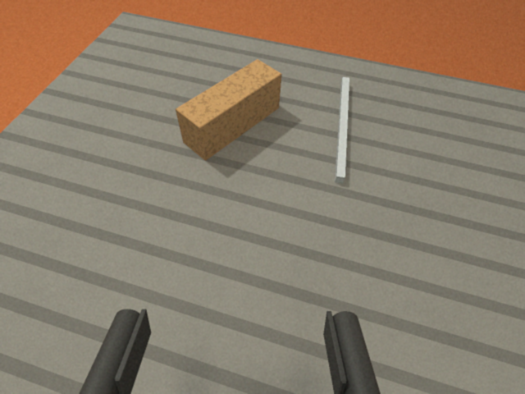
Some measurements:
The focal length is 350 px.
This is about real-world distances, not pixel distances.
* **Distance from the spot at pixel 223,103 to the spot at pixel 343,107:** 159 millimeters
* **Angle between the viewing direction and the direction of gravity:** 34°
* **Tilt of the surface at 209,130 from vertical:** 0°
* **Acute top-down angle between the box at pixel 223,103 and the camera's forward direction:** 41°
